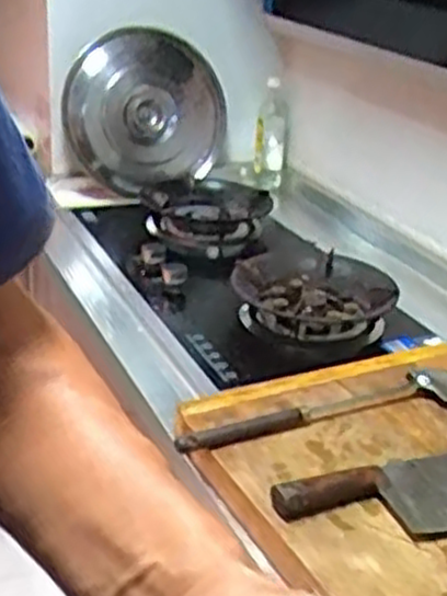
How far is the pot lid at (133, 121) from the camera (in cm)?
165.6
